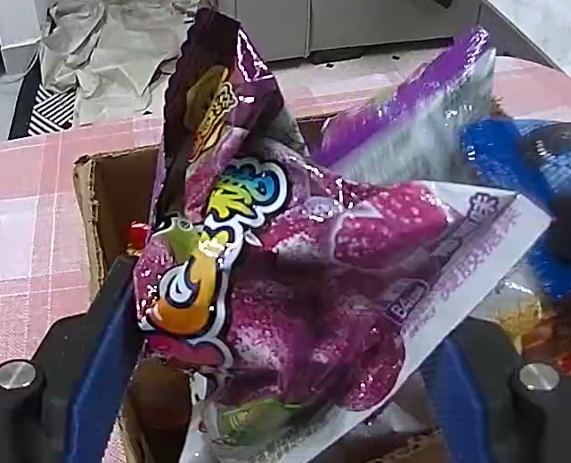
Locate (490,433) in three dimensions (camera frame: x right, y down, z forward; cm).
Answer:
(3.0, 3.1, 7.5)

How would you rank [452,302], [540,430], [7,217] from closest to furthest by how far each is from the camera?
[540,430] < [452,302] < [7,217]

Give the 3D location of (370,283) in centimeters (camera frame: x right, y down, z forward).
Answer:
(1.6, 1.0, 10.4)

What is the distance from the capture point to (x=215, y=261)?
0.103 m

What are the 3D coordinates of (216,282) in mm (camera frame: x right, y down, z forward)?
(-13, 10, 102)

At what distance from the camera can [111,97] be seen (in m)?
1.605

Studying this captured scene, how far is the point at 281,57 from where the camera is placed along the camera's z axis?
5.477 ft

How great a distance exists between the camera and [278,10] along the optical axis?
1.554 metres

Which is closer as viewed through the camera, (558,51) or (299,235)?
(299,235)

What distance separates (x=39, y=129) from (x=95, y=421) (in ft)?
5.298

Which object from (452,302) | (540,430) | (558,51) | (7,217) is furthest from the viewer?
(558,51)

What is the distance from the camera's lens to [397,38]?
175.5 cm

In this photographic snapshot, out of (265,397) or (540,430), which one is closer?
(540,430)

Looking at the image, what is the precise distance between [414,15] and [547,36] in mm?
824

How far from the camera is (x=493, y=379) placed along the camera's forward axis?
83 mm

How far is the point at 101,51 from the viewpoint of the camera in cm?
182.1

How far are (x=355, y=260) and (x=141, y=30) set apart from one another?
2075 millimetres

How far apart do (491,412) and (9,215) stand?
0.436m

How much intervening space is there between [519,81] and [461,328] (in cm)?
60.8

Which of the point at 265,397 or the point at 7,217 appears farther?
the point at 7,217

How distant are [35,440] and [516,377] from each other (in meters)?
0.074

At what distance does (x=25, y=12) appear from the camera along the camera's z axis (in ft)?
5.247

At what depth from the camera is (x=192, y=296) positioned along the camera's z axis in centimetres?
10.1
